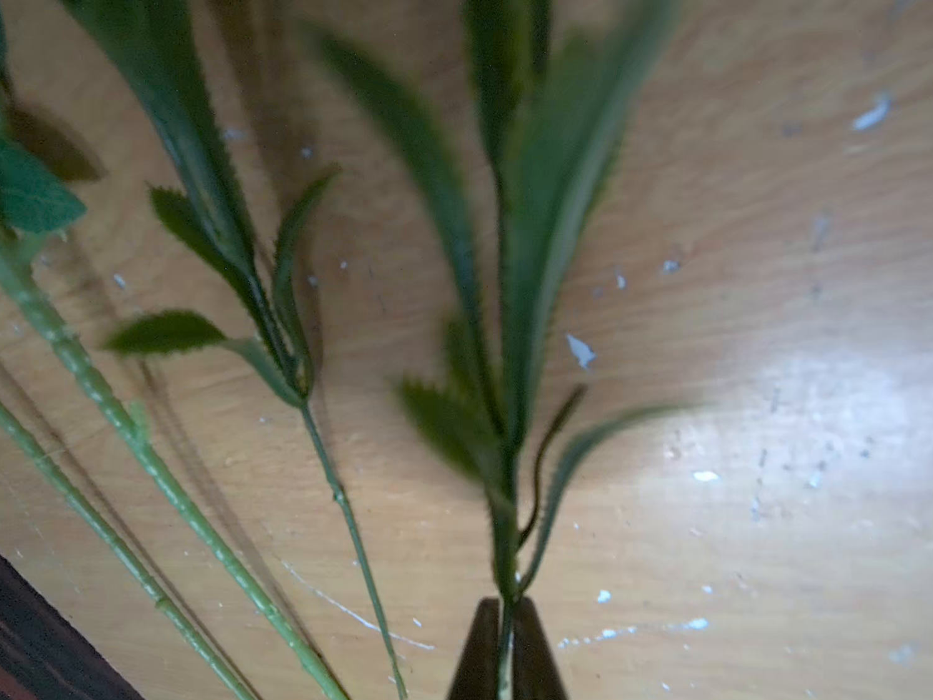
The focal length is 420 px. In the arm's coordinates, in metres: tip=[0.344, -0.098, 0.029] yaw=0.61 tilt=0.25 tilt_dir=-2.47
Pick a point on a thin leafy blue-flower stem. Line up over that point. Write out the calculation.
Thin leafy blue-flower stem: pixel (502, 546)
Going straight down, the gripper lands at: (515, 546)
Offset right in the image ≈ -0.003 m
Offset up in the image ≈ -0.001 m
Image right, in the arm's axes = (cos(yaw), sin(yaw)) = (cos(0.61), sin(0.61)) = (0.820, 0.573)
Image up, in the arm's axes = (-sin(yaw), cos(yaw)) = (-0.573, 0.820)
Move = offset right × image right + offset up × image up = -0.003 × (0.820, 0.573) + (-0.001) × (-0.573, 0.820) = (-0.002, -0.003) m
New position = tip + move = (0.344, -0.098) + (-0.002, -0.003) = (0.342, -0.101) m
Distance to move = √((-0.002)² + (-0.003)²) = 0.004 m
Lined up before the move (within 0.02 m)? 0.004 < 0.02, so yes
